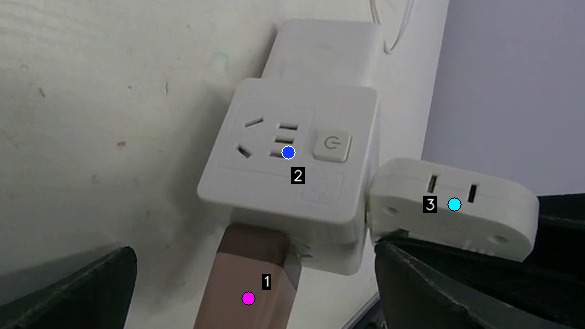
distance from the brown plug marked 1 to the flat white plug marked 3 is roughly eight centimetres
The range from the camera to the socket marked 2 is fifteen centimetres.
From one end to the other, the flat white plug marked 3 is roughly five centimetres.
